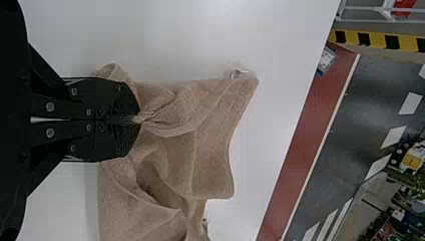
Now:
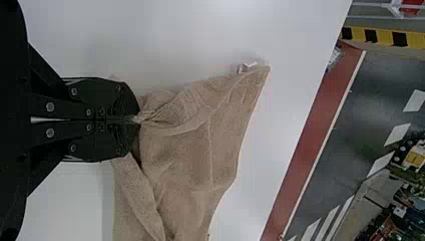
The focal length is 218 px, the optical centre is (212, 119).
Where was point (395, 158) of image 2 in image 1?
[392, 160]
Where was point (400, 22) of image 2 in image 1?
[392, 25]
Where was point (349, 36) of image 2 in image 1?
[343, 40]
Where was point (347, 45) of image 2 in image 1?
[341, 48]
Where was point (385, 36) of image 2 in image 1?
[378, 39]
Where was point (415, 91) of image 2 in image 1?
[409, 94]
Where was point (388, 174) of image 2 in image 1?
[385, 177]
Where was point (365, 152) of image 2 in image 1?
[361, 155]
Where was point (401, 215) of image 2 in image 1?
[399, 218]
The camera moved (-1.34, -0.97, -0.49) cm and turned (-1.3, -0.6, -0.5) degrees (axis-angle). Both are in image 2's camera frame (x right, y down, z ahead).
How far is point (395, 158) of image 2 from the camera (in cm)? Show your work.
In image 1: (392, 160)
Lens distortion: small
Without the rotation = (392, 160) rotated by (1.3, 0.6, 0.5) degrees = (395, 157)
Parallax in y = 157 - 158 = -1 px, too small to triangulate
Estimated depth ~ 707.3 cm
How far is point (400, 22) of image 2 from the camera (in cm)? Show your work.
In image 1: (392, 25)
Lens distortion: small
Without the rotation = (392, 25) rotated by (1.3, 0.6, 0.5) degrees = (399, 20)
Parallax in y = 20 - 22 = -2 px, too small to triangulate
Estimated depth ~ 154.0 cm
